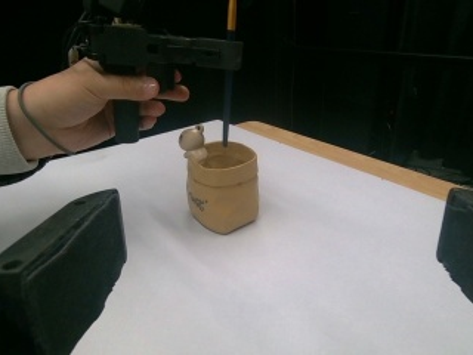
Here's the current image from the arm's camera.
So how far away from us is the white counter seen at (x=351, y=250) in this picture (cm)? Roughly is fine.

31 cm.

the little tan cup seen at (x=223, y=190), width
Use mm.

77 mm.

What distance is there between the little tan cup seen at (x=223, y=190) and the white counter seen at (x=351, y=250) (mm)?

137 mm.

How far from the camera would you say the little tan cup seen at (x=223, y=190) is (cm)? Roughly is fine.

32 cm.

